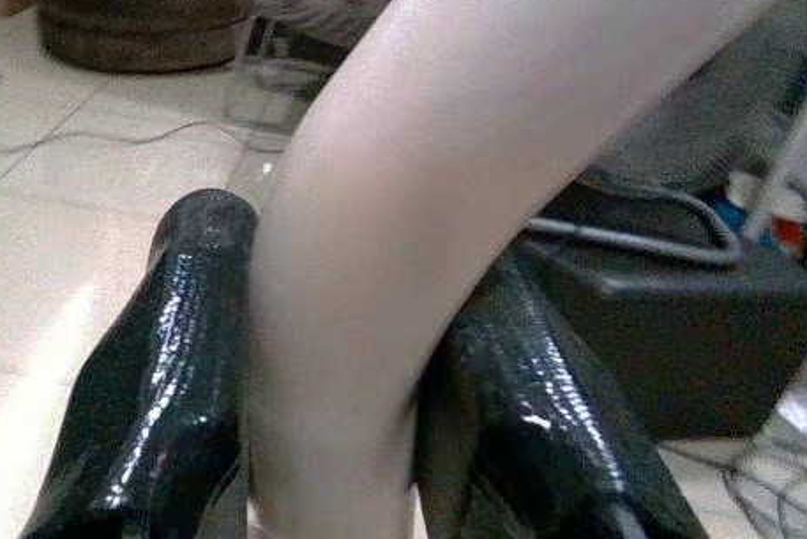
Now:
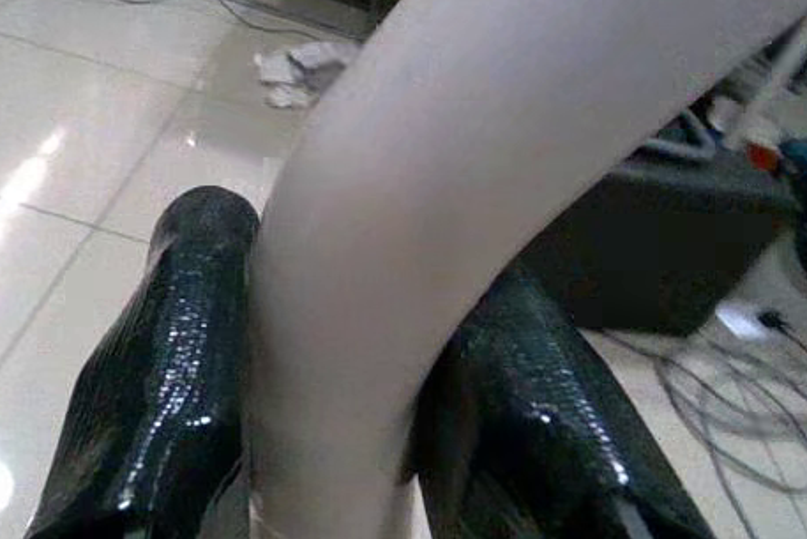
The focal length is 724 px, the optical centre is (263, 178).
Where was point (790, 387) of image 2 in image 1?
out of view
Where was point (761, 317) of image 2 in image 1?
out of view
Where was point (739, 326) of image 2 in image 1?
[801, 418]
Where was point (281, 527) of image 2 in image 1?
moved
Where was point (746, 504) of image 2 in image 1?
out of view
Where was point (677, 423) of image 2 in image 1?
out of view
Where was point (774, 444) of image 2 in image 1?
out of view
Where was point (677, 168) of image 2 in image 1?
[705, 273]
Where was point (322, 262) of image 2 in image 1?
moved
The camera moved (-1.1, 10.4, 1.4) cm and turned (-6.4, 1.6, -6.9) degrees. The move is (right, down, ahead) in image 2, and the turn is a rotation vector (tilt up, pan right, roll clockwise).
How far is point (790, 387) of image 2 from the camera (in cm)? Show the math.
Match in image 1: out of view, so can't triangulate
Estimated depth ≈ 113.4 cm
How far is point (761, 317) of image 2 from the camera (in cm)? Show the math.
Match in image 1: out of view, so can't triangulate
Estimated depth ≈ 122.7 cm
